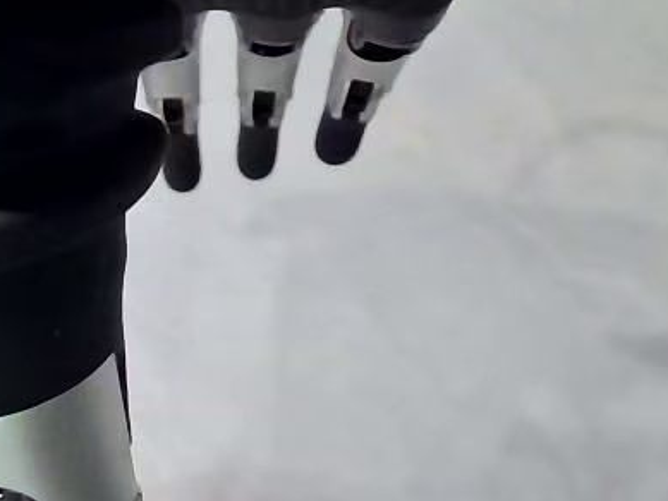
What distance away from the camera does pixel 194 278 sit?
0.256m

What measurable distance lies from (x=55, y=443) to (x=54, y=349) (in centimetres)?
1.9

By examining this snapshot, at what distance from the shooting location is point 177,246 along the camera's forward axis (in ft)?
0.818

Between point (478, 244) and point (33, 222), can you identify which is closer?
point (33, 222)

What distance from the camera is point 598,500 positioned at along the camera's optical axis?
425mm

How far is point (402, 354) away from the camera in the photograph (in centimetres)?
32.2

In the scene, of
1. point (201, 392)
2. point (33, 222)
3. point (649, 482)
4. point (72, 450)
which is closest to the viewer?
point (33, 222)

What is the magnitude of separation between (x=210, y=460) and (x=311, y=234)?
0.137 m

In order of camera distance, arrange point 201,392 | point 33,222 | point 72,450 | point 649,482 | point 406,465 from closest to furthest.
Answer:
point 33,222
point 72,450
point 201,392
point 406,465
point 649,482

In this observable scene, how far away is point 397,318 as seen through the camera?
31.6 centimetres

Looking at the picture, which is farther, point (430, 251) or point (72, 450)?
point (430, 251)

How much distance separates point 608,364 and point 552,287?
83 millimetres

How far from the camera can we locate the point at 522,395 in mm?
371

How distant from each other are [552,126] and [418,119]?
0.091 meters

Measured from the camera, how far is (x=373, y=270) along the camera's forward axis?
302 mm

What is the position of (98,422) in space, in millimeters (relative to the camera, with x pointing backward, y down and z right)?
(-79, 28, -38)

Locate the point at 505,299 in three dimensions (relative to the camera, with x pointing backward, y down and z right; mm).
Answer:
(-347, 30, 104)

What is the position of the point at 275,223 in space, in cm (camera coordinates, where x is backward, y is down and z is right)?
(-27.1, -1.4, -3.1)

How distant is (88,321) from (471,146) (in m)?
0.280

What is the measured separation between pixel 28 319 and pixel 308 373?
0.810 feet

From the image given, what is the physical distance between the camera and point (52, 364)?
6.5 centimetres

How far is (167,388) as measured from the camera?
26.1 cm
